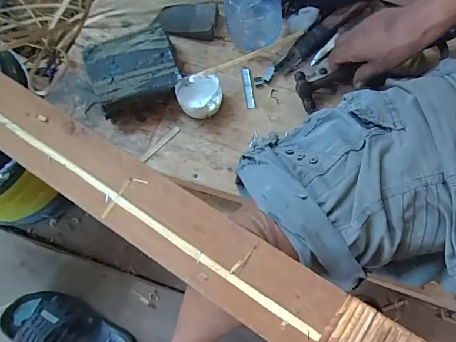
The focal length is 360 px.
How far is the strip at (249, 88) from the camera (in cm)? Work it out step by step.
Edges: (245, 67), (251, 109)
Physical size ~ 6.1 cm
Apparent size = sqrt((251 - 245)**2 + (109 - 67)**2) = 42 px
Depth = focal length * physical size / apparent size = 360 * 6.1 / 42 = 52.3 cm
